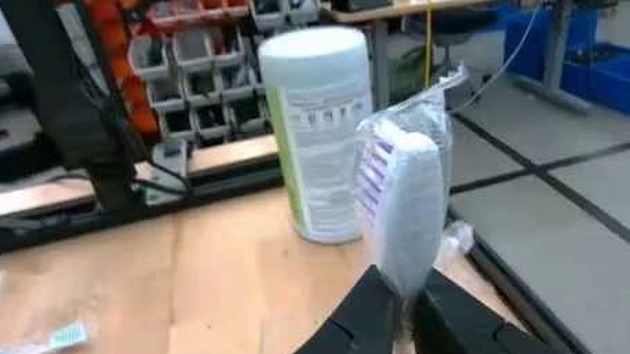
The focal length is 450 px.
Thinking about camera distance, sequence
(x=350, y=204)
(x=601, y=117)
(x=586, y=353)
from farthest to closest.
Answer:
(x=601, y=117) → (x=350, y=204) → (x=586, y=353)

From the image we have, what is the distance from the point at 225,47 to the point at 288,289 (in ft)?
6.044

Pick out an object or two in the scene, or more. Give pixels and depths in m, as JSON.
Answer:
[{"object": "wrapped toothbrush", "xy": [404, 197], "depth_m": 0.086}]

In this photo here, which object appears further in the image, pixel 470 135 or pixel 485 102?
pixel 485 102

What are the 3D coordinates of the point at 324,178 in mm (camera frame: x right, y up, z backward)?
(11, -2, -456)

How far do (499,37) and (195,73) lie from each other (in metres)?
2.819

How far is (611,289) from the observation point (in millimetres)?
1385

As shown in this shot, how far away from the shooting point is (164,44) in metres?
2.075

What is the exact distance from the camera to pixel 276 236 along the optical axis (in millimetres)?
532

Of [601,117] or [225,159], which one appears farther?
[601,117]

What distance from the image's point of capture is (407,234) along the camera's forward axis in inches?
3.46

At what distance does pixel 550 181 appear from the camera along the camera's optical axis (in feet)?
6.529

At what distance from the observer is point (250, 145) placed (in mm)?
754

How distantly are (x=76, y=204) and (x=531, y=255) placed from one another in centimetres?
150.3

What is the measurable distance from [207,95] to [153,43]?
12.56 inches

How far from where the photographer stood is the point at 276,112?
1.458 ft

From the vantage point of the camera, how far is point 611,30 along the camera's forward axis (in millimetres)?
3826

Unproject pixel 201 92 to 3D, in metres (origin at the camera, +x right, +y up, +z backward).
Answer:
(-0.513, 0.384, -2.142)
